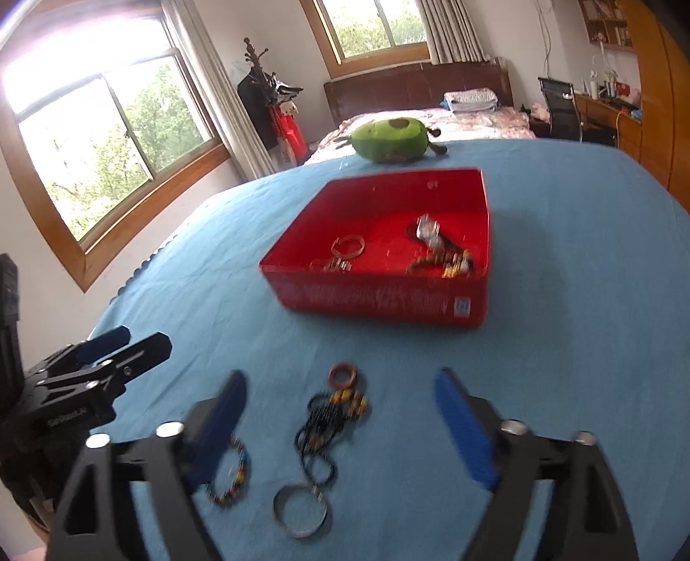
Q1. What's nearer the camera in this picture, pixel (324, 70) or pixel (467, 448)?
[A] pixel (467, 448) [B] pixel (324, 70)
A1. A

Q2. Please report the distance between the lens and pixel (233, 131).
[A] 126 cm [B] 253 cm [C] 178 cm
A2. C

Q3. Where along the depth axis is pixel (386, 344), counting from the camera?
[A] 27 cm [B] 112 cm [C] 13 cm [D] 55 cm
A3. A

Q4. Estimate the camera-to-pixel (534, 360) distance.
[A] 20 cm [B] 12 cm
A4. A

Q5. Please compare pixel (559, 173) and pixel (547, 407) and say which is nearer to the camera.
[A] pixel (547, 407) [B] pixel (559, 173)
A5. A

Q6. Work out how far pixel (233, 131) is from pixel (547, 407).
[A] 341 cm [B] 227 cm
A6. B

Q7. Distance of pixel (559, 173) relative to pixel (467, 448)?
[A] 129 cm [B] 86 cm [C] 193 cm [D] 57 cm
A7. D

